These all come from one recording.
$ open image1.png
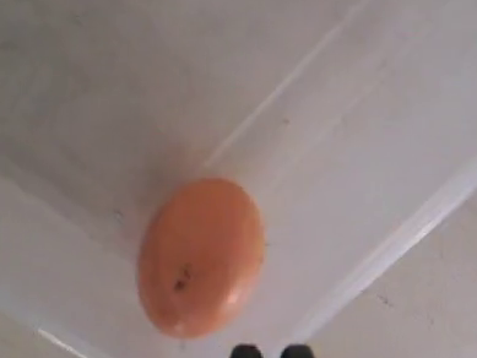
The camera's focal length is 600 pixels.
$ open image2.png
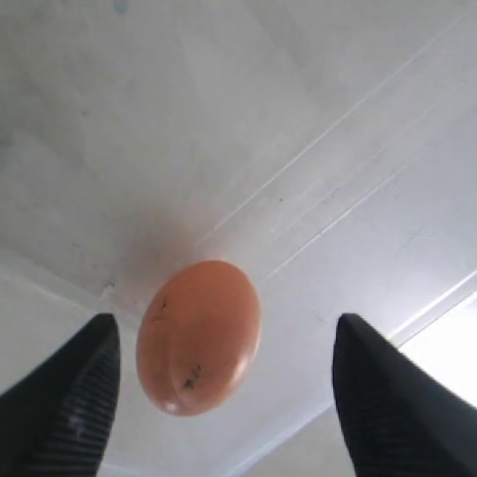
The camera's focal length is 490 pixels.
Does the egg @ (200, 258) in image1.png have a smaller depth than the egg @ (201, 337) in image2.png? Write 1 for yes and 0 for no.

0

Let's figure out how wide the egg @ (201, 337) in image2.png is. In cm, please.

4.0 cm

